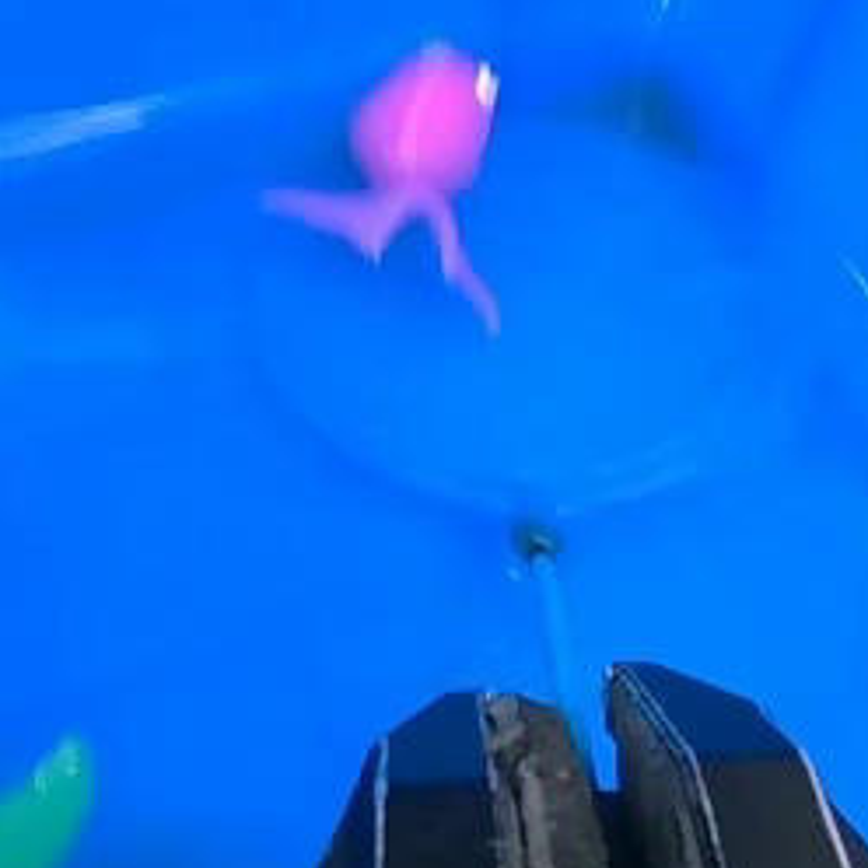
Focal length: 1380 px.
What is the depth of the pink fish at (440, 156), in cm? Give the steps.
Physical size ≈ 2.5 cm
Edges: (394, 241), (489, 69)
Apparent size = √((489 − 394)² + (241 − 69)²) = 196 px
Depth = focal length × physical size / apparent size = 1380 × 2.5 / 196 = 17.6 cm
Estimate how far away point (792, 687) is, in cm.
16.8
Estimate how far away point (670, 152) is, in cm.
20.0
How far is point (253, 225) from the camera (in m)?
0.183
